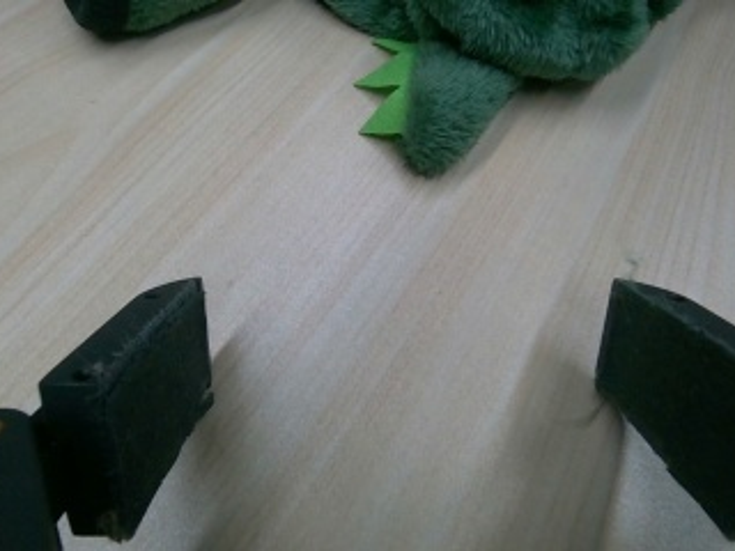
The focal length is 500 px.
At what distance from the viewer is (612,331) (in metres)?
0.086

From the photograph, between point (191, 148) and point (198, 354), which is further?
point (191, 148)

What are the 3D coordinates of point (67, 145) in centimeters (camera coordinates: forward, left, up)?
(13.2, 8.0, 3.5)

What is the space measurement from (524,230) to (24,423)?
0.105 m

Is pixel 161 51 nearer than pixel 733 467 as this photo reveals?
No

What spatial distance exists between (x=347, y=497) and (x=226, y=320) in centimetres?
4.5

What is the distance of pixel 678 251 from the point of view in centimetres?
11.9

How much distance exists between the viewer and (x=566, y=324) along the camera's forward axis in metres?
0.110

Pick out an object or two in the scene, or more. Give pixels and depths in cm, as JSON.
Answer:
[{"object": "plush", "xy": [494, 44], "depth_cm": 12.5}]

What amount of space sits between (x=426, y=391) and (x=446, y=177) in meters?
0.056

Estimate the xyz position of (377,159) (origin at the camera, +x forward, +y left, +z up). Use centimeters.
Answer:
(13.1, -0.3, 3.0)

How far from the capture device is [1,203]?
0.123 meters

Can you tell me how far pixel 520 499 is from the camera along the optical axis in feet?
0.305

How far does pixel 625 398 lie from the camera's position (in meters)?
0.085

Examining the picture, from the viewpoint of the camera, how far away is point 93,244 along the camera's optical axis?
118 mm

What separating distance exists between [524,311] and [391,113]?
0.063 metres

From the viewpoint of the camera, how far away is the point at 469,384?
103 mm

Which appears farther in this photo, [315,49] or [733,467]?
[315,49]
